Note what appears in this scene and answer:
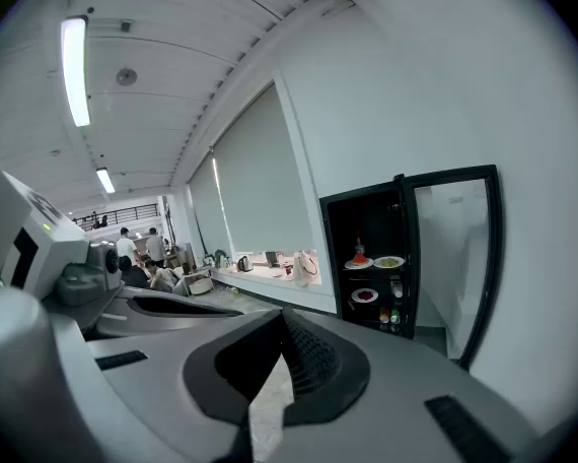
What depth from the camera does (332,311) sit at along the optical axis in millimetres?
1257

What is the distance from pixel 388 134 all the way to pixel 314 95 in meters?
0.654

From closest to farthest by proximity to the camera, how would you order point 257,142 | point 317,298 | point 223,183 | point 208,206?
point 317,298
point 257,142
point 223,183
point 208,206

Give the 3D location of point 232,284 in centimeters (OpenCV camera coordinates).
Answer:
(-92.8, 88.4, 235.9)

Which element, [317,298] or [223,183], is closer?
[317,298]

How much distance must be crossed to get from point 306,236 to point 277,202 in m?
0.487

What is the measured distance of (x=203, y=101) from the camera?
1636 mm

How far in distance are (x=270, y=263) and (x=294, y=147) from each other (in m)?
1.408

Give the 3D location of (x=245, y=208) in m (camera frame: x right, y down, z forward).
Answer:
(-0.581, -0.310, 2.006)

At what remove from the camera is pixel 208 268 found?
108.62 inches

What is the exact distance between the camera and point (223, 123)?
6.304ft

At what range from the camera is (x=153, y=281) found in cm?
186.5

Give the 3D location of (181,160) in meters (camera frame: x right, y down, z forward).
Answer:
(-2.444, -1.621, 2.857)

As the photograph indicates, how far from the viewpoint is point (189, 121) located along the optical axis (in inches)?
75.10

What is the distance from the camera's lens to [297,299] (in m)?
1.482

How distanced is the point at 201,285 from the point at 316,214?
8.096 feet

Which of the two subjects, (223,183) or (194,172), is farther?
(194,172)

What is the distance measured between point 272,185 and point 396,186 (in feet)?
4.259

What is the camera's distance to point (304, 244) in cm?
150.2

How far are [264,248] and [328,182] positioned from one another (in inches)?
46.79

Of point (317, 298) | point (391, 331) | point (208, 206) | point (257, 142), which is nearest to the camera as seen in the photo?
point (391, 331)

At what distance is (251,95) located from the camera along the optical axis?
1.525m
